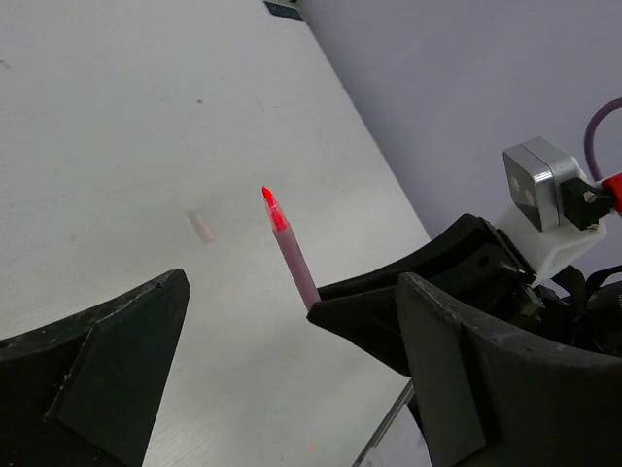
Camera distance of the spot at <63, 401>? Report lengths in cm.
approx. 7.6 centimetres
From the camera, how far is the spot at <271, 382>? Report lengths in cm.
approx. 40.6 centimetres
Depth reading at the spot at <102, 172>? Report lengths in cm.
approx. 37.2 centimetres
